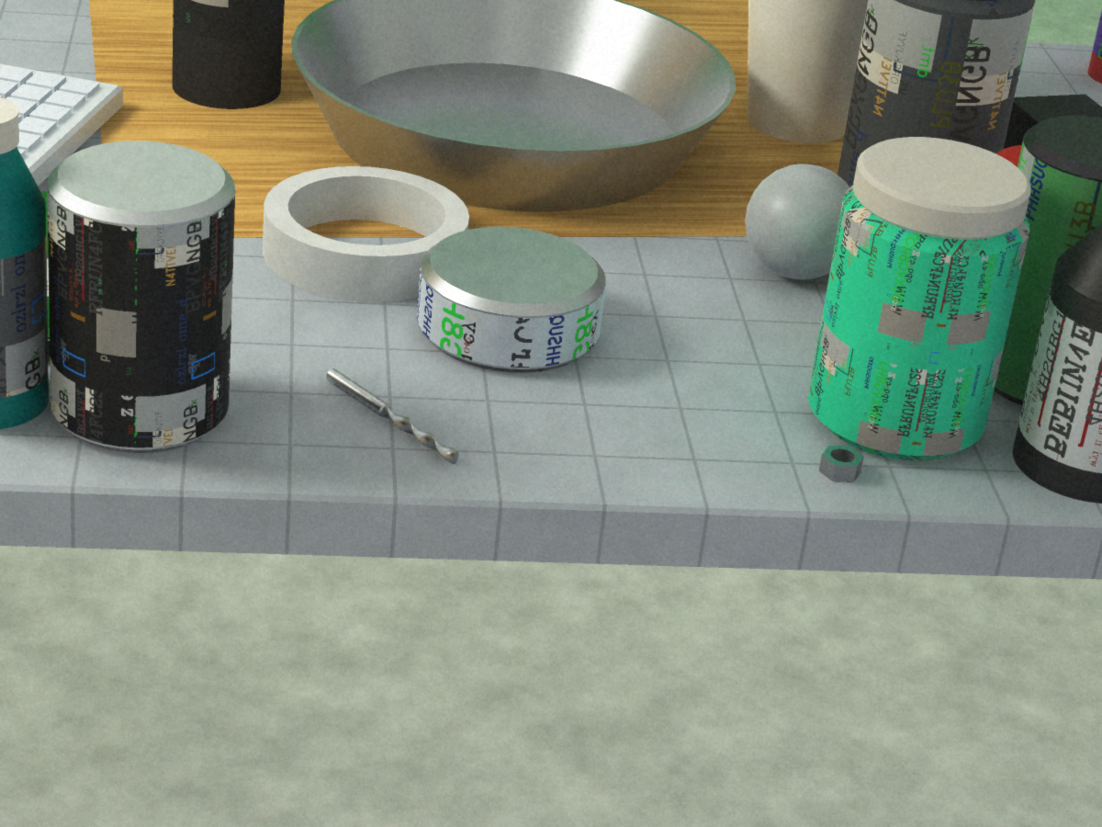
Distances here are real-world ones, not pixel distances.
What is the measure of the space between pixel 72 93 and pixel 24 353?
308 millimetres

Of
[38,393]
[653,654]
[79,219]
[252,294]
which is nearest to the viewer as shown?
[79,219]

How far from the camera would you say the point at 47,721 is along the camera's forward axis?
2165mm

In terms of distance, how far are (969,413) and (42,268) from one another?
39.5 centimetres

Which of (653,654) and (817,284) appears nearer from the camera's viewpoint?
(817,284)

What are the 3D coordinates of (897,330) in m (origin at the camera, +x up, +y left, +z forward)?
(0.035, -0.145, 0.959)

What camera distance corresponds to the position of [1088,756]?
2276 mm

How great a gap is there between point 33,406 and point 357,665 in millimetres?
1360

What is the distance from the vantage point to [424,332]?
40.93 inches

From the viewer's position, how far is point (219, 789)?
2.105 m

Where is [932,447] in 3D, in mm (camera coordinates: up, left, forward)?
(-15, -165, 987)

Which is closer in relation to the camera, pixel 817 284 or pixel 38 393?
pixel 38 393

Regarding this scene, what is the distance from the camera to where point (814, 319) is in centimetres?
110.2

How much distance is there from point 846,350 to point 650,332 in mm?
124

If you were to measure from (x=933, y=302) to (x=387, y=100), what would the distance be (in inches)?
16.74

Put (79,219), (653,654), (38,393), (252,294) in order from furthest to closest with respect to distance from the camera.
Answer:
1. (653,654)
2. (252,294)
3. (38,393)
4. (79,219)

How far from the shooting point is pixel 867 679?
2.351m

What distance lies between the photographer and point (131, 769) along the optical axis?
211.8 centimetres

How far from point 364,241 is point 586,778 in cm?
113.6

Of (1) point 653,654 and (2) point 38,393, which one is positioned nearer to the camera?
(2) point 38,393

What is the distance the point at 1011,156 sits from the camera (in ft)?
3.653

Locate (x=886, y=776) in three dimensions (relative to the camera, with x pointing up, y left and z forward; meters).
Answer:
(-0.352, -0.326, 2.217)

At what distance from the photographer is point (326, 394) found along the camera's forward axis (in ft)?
3.264
